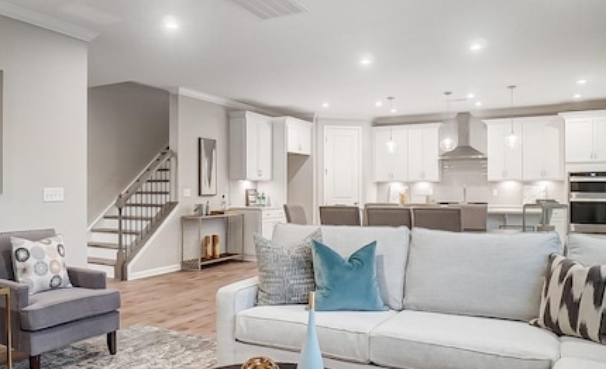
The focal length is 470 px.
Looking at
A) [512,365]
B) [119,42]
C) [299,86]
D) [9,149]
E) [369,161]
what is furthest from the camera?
[369,161]

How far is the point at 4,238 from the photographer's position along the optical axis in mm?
3365

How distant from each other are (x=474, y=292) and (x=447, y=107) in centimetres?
625

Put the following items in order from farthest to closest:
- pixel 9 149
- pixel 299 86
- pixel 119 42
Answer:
pixel 299 86 > pixel 119 42 > pixel 9 149

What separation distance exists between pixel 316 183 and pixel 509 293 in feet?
21.7

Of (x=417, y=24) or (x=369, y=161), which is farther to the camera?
(x=369, y=161)

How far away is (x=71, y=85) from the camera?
455 centimetres

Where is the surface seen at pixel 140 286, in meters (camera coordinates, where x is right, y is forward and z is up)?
(-2.02, 5.90, -1.28)

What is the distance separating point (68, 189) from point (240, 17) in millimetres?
2269

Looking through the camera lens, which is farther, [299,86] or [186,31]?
[299,86]

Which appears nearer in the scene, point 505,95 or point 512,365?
point 512,365

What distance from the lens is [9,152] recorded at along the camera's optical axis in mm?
4075

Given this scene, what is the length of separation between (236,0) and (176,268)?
446 cm

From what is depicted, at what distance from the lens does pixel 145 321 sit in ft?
14.0

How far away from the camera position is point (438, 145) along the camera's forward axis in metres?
8.62

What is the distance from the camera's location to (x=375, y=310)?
103 inches

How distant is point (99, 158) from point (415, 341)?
7027 mm

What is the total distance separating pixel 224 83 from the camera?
6.69 metres

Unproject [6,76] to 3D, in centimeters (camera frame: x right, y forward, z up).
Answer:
(-243, 406, 88)

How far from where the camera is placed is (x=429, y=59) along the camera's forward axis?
17.4ft

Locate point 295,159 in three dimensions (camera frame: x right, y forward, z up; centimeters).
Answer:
(-13, 919, 47)

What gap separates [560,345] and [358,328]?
0.94 meters

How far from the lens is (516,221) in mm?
7990
